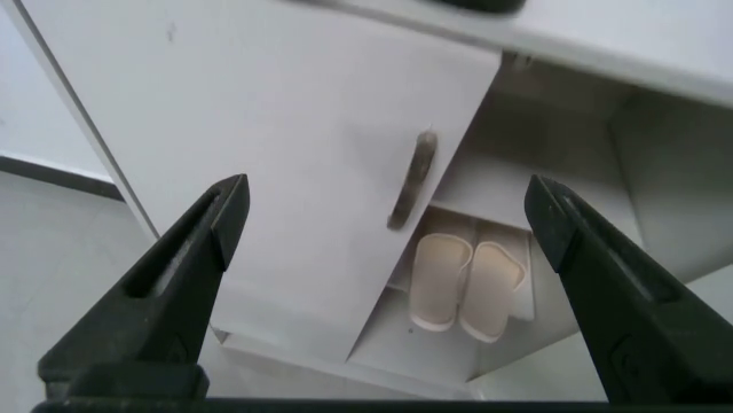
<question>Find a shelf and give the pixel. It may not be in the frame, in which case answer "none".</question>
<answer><396, 337></answer>
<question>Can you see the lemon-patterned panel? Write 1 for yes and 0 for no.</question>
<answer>0</answer>
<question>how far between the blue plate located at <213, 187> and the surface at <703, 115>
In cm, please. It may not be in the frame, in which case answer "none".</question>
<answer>none</answer>
